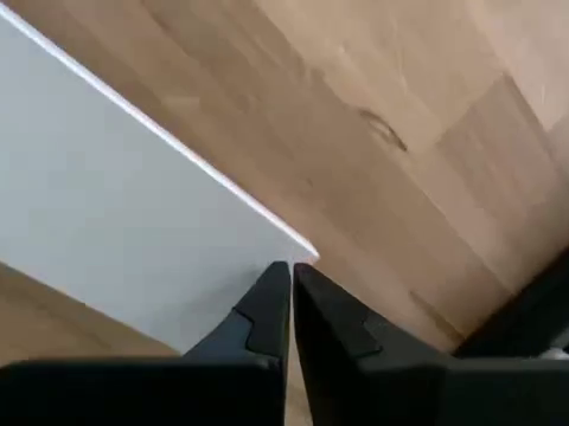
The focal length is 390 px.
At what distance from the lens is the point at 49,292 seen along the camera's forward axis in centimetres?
11.1

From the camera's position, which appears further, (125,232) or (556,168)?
(556,168)

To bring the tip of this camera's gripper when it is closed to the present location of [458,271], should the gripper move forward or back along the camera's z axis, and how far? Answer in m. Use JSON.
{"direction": "forward", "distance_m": 0.033}

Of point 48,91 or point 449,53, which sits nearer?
point 48,91

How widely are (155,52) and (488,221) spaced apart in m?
0.122

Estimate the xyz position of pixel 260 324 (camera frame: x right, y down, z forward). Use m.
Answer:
(-0.004, 0.020, 0.068)

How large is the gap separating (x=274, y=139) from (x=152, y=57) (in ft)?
0.131

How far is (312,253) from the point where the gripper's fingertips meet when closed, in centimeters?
1.2

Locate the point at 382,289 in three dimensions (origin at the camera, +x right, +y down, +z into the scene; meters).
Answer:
(0.034, 0.027, 0.138)

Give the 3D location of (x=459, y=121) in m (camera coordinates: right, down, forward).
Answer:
(0.055, -0.029, 0.125)

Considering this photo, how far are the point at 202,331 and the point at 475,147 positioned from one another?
0.349ft

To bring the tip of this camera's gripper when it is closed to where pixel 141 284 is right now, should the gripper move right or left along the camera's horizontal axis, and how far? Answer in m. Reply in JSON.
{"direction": "left", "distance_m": 0.044}

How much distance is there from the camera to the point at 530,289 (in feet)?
0.493

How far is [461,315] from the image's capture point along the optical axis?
0.149m

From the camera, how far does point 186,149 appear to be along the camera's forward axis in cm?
10.6

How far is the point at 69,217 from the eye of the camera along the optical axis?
0.099 m

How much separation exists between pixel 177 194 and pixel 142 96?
28 millimetres

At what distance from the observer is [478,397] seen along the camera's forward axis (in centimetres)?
3.7

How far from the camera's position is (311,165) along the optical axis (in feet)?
0.389

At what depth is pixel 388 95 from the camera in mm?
118

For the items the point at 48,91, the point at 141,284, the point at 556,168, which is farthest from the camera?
the point at 556,168

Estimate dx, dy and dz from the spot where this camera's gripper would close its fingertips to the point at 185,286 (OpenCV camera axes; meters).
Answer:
(-0.032, 0.003, 0.003)

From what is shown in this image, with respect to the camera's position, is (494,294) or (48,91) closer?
(48,91)

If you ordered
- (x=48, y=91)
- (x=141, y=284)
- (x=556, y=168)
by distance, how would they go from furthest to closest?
(x=556, y=168)
(x=141, y=284)
(x=48, y=91)

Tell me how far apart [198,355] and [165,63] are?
78 millimetres

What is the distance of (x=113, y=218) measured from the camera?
102 millimetres
